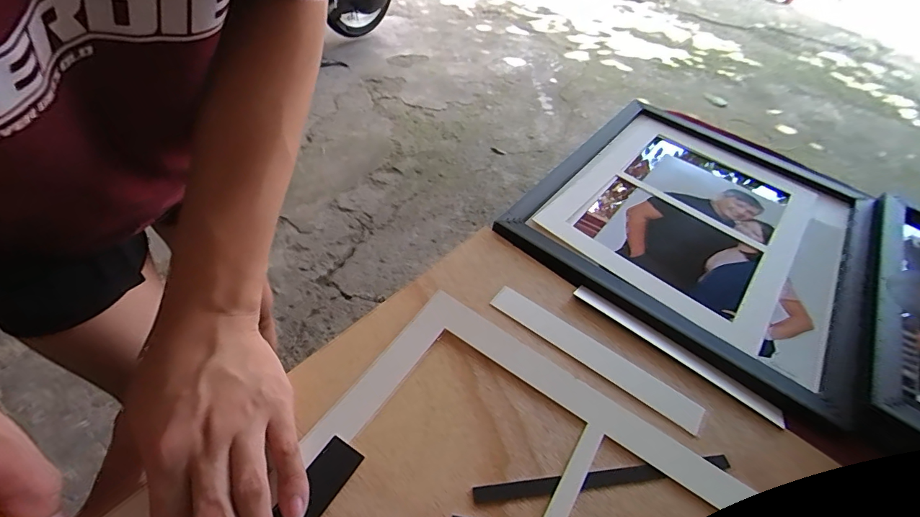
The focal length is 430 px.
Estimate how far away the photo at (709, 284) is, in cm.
46.8
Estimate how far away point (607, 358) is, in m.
0.332
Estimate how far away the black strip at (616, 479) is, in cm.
27.7
